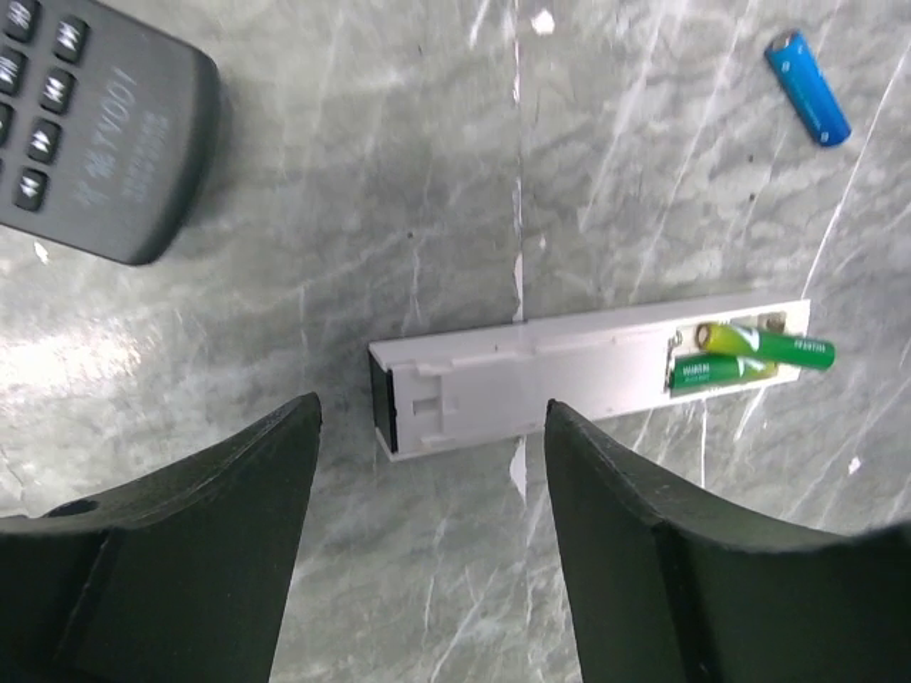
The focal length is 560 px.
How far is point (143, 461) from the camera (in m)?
0.153
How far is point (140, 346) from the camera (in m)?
0.144
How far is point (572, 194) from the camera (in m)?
0.173
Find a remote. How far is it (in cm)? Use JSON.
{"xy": [111, 103], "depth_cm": 10.7}
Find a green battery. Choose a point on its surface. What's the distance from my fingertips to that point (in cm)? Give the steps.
Where the fingertips would meet: at (431, 411), depth ≈ 14.9 cm
Green battery: at (732, 340), depth ≈ 17.9 cm
Forward = object depth - fingertip depth = 17.9 - 14.9 = 3.0 cm
Right of the fingertips ≈ 9.6 cm
Down from the fingertips ≈ -1.9 cm
Distance = √(forward² + right² + down²) = √(3.0² + 9.6² + (-1.9)²) = 10.2 cm
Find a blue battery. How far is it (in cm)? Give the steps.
Location: (789, 56)
Edges: (779, 35), (835, 144)
Apparent size = √((835 - 779)² + (144 - 35)²) = 123 px
Physical size ≈ 4.2 cm
Depth = focal length · physical size / apparent size = 560 · 4.2 / 123 = 19.1 cm
